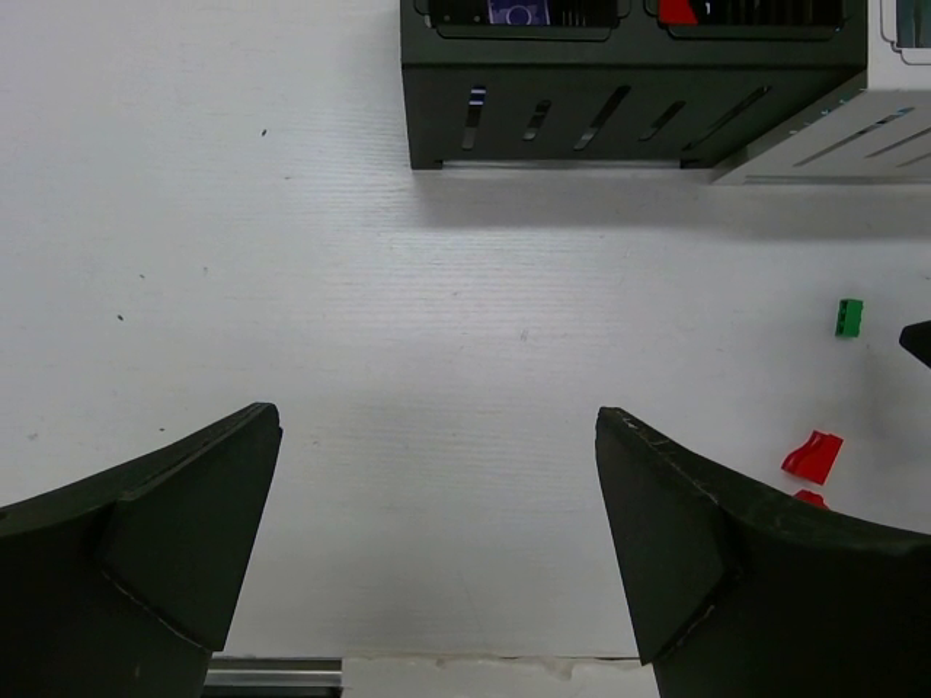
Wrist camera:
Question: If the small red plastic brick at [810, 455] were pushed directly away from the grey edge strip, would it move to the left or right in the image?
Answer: right

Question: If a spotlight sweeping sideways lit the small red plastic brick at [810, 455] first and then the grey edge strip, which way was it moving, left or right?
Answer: left

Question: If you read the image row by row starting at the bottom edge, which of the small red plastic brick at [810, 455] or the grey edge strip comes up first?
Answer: the grey edge strip

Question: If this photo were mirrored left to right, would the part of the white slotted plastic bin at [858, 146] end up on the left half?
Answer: yes

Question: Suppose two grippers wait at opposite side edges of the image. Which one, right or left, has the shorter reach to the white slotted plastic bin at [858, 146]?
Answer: right

